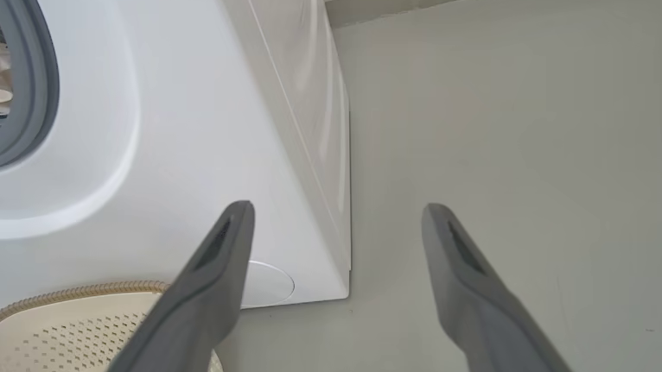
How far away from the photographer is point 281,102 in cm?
31.9

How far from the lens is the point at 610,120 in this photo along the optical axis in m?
0.570

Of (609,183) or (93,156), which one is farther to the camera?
(609,183)

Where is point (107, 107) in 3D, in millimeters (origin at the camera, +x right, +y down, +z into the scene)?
(-168, -59, 313)

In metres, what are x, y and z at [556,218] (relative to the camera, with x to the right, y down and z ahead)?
(0.264, 0.038, 0.506)

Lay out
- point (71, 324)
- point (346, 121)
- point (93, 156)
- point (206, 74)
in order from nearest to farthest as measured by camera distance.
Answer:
point (206, 74) → point (93, 156) → point (71, 324) → point (346, 121)

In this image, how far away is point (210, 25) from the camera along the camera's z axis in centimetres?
24.2

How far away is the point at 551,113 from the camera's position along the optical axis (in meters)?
0.608

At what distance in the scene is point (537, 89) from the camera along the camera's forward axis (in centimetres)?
64.8

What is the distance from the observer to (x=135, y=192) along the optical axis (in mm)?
358

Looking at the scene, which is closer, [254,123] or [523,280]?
[254,123]

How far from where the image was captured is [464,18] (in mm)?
836

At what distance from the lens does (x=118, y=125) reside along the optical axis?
12.63 inches

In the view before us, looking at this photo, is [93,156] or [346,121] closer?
[93,156]

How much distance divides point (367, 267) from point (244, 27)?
348 mm

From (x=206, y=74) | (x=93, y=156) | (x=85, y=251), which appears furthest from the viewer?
(x=85, y=251)

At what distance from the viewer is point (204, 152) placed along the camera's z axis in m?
0.320

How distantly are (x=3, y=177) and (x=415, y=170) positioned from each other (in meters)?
0.478

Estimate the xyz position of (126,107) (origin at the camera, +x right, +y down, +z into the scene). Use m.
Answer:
(-0.148, -0.057, 0.302)

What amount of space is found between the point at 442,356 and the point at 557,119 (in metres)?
0.369

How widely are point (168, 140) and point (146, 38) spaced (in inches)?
3.32

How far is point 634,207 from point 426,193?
0.235m

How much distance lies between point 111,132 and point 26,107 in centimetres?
6.7
